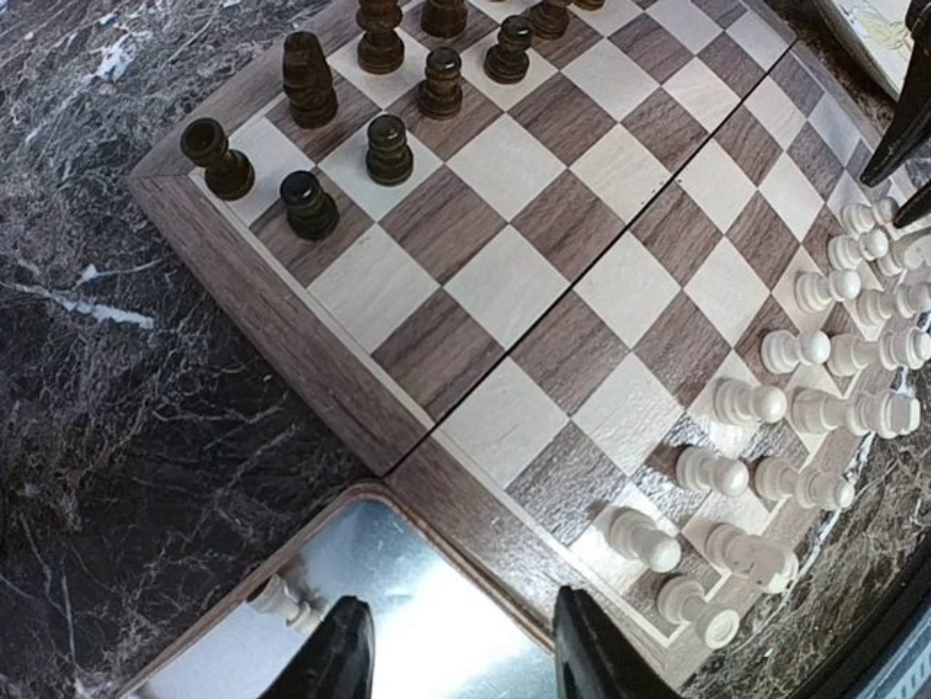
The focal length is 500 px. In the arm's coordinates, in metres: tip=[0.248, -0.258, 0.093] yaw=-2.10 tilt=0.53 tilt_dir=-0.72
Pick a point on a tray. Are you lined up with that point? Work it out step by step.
Tray: at (437, 641)
Where the gripper would land: (443, 543)
Offset right in the picture ≈ -0.001 m
Offset up in the picture ≈ -0.047 m
Picture right, in the arm's axes = (cos(yaw), sin(yaw)) = (cos(-2.10), sin(-2.10)) = (-0.505, -0.863)
Picture up, in the arm's axes = (-sin(yaw), cos(yaw)) = (0.863, -0.505)
Move = offset right × picture right + offset up × picture up = -0.001 × (-0.505, -0.863) + (-0.047) × (0.863, -0.505) = (-0.040, 0.025) m
Target = tip + move = (0.248, -0.258) + (-0.040, 0.025) = (0.208, -0.233) m
Distance to move = √((-0.040)² + 0.025²) = 0.047 m
Lined up (within 0.02 m)? 0.047 ≥ 0.02, so no
